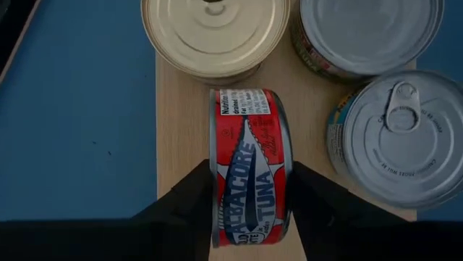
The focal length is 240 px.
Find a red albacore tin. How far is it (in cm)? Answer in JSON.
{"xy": [251, 156], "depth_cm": 9.3}
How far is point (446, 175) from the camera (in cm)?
14.9
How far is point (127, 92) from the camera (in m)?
0.221
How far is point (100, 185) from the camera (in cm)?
22.5
